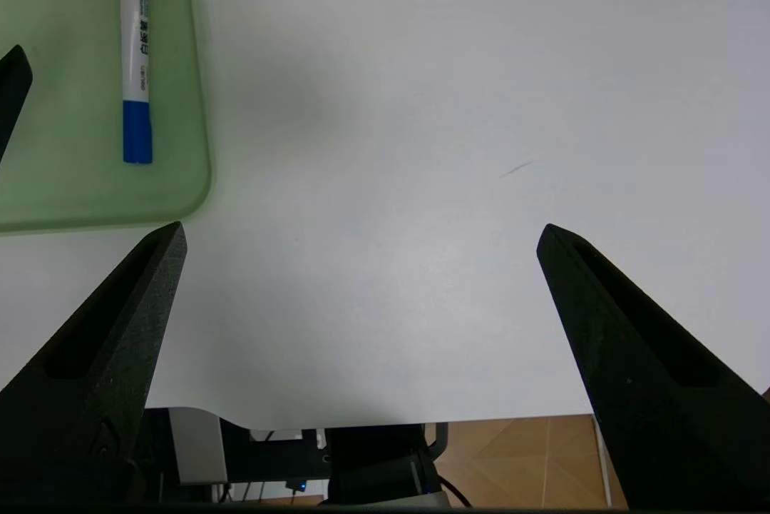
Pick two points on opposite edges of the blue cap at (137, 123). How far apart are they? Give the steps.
Actual size ≈ 3.7 cm
Opposite edges: (137, 101), (137, 163)
Size in pixels = 163 − 101 = 62 px
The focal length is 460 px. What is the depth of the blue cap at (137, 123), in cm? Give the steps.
Distance = focal length × actual size / size in pixels = 460 × 3.7 / 62 = 27.5 cm
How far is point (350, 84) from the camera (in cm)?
29.6
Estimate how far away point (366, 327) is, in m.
0.338
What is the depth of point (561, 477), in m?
1.228
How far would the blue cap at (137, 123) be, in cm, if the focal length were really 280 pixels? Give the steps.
Distance = focal length × actual size / size in pixels = 280 × 3.7 / 62 = 16.7 cm
